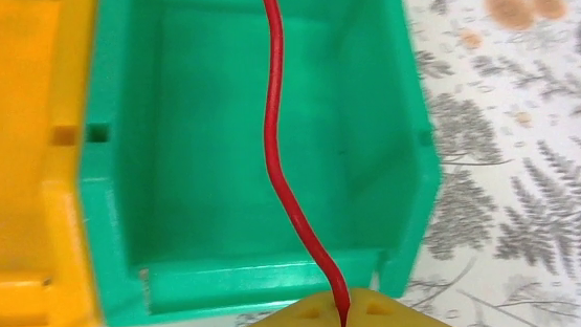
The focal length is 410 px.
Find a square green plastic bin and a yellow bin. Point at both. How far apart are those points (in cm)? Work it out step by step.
Square green plastic bin: pixel (192, 237), depth ≈ 19.4 cm
Yellow bin: pixel (29, 286), depth ≈ 13.5 cm
Difference in the image plane ≈ 3.4 cm
Depth difference = 19.4 - 13.5 = 5.9 cm
Distance = √(difference in the image plane² + depth difference²) = √(3.4² + 5.9²) = 6.8 cm
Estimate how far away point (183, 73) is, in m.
0.221
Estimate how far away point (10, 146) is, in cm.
18.7
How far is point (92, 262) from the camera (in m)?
0.132
